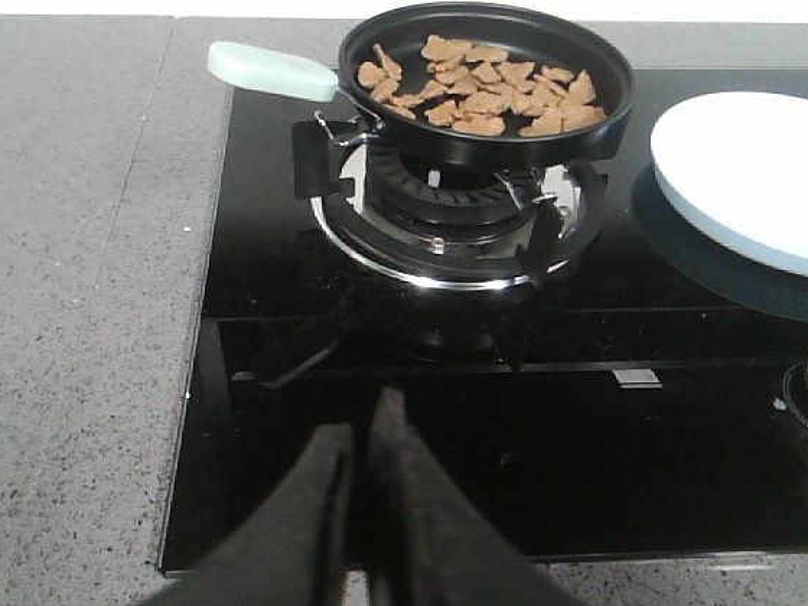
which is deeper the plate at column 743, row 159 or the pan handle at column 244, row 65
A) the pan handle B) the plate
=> B
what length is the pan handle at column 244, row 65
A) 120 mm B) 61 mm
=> B
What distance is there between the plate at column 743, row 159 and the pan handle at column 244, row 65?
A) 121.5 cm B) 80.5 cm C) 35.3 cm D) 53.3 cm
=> C
